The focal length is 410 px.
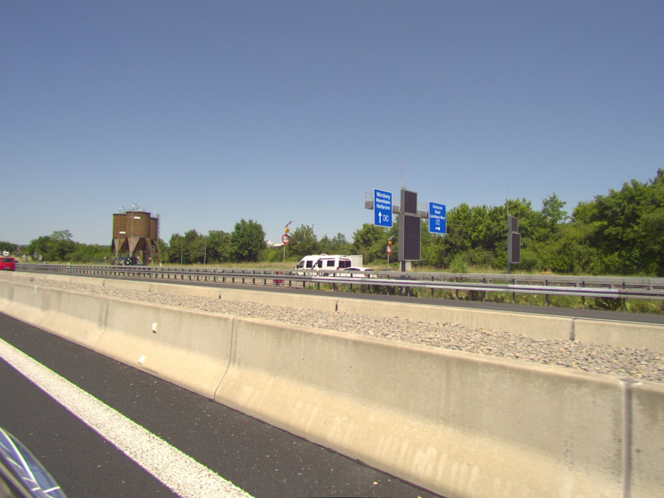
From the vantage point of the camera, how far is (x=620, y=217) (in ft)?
143

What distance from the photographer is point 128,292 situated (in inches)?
451

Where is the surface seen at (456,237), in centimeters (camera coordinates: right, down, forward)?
(1970, -174, 6472)

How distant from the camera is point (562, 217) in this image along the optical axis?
53870 mm

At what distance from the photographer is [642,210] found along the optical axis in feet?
135

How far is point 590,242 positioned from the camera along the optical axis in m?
47.6

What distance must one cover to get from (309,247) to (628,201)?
44.6m

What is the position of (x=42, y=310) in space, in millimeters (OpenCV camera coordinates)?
(-6215, 1287, 9162)

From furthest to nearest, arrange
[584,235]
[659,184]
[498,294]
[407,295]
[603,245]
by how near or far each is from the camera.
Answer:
[584,235]
[603,245]
[659,184]
[407,295]
[498,294]

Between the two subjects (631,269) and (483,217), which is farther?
(483,217)

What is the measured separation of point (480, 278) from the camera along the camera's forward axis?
18347mm

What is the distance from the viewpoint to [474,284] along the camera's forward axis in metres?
18.5

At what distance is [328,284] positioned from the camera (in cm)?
2456

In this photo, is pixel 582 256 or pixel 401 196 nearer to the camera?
pixel 401 196

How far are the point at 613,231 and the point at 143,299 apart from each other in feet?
160

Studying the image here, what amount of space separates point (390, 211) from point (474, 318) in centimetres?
3021

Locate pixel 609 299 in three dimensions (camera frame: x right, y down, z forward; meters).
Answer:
(10.43, 1.84, 15.21)

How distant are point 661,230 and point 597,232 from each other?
598 cm

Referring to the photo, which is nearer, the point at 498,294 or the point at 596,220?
the point at 498,294

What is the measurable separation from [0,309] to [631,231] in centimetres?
5100

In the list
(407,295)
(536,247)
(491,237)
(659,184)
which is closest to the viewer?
(407,295)

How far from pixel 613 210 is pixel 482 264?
62.0ft

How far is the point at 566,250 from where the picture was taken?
4815cm
